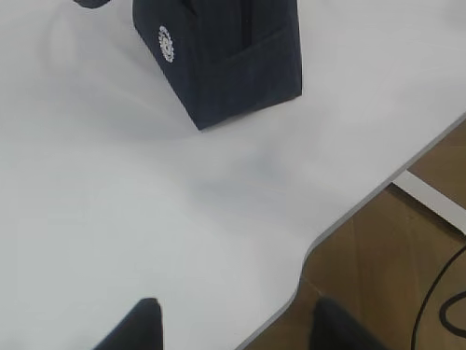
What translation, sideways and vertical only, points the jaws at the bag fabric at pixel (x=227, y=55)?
left: 0.3 centimeters; up: 5.2 centimeters

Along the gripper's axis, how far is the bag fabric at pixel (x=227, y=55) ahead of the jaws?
34.7 centimeters

